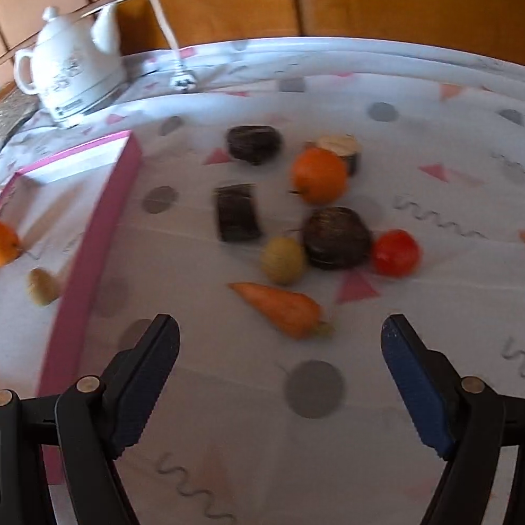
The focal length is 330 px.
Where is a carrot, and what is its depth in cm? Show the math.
Location: (281, 309)
Edge pixels: (268, 321), (294, 291)
Size in the image = sqrt((294 - 268)**2 + (321 - 291)**2) = 40 px
Physical size ~ 2.1 cm
Depth = focal length * physical size / size in the image = 330 * 2.1 / 40 = 17.3 cm
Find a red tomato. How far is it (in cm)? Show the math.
Location: (396, 252)
Edge pixels: (393, 278), (400, 229)
Size in the image = sqrt((400 - 393)**2 + (278 - 229)**2) = 49 px
Physical size ~ 2.8 cm
Depth = focal length * physical size / size in the image = 330 * 2.8 / 49 = 18.9 cm
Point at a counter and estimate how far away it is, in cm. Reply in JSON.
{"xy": [472, 156], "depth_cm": 24.3}
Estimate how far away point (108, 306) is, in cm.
19.3
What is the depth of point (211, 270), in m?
0.204
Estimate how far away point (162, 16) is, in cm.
32.4
